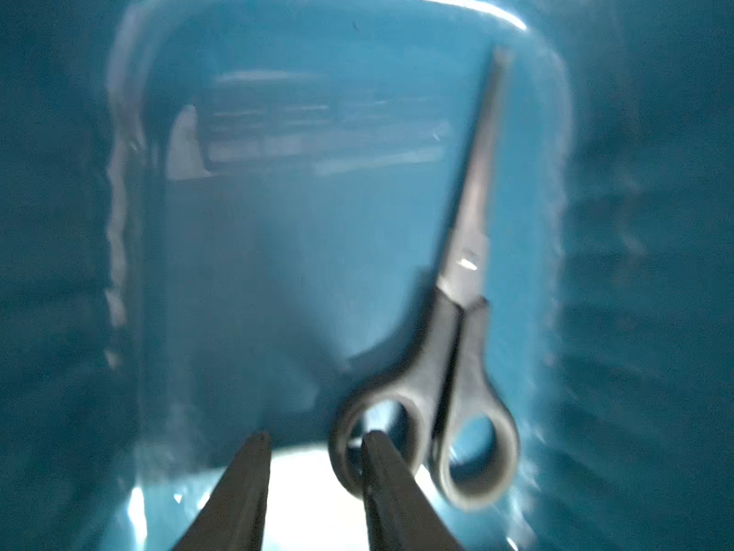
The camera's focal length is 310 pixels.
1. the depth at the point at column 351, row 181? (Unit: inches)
3.7
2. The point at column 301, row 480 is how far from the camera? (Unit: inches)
3.9
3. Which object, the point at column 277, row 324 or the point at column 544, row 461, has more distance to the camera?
point at column 544, row 461
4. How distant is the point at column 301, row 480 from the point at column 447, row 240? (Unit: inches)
3.4
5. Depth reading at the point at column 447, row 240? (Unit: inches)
4.0
